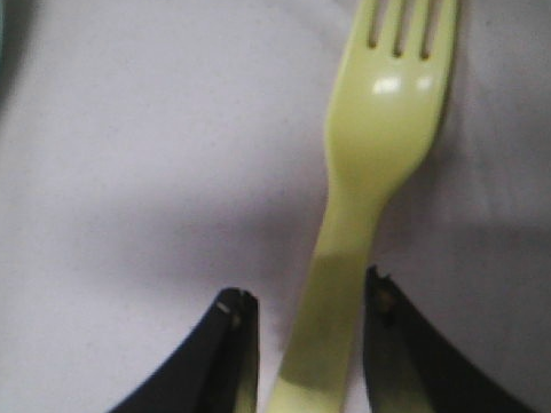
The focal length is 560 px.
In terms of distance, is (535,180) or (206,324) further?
(535,180)

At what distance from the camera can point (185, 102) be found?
0.142 m

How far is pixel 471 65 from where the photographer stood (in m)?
0.123

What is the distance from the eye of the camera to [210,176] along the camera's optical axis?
0.477ft

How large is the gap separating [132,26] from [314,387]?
100mm

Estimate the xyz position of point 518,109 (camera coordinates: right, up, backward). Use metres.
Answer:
(0.054, 0.022, -0.122)

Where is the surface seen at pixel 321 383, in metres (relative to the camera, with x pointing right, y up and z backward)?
(0.011, -0.043, -0.142)

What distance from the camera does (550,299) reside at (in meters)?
0.129

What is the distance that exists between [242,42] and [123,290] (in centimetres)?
7.3

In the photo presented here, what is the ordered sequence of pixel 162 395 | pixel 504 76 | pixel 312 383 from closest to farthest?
1. pixel 162 395
2. pixel 504 76
3. pixel 312 383

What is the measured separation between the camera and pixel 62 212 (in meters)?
0.153

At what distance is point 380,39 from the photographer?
0.124 meters

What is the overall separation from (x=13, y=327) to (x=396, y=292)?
11.0 cm

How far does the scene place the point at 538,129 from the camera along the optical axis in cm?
12.2

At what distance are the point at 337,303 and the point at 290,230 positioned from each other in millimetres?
22

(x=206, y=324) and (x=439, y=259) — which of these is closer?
(x=206, y=324)

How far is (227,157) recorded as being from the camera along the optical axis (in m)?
0.144
